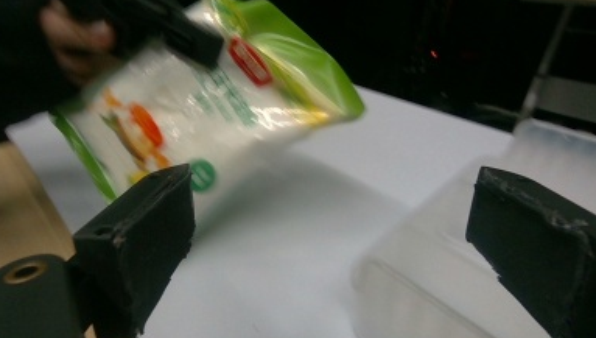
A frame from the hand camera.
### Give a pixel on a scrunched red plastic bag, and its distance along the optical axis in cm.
I'd need a view that shows the scrunched red plastic bag, and this one doesn't.

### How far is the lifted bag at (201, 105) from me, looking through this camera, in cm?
Maybe 25.2 cm.

